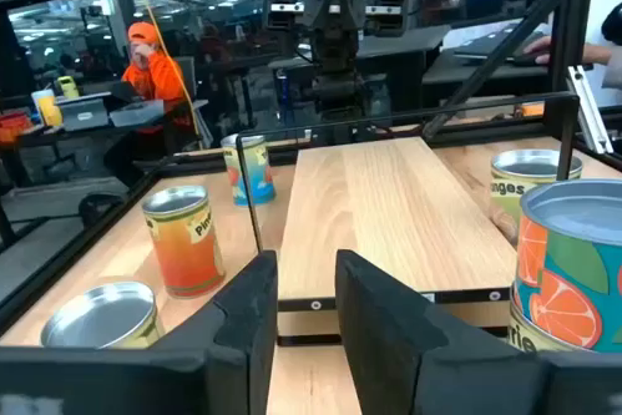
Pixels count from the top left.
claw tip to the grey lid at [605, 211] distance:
15.9 cm.
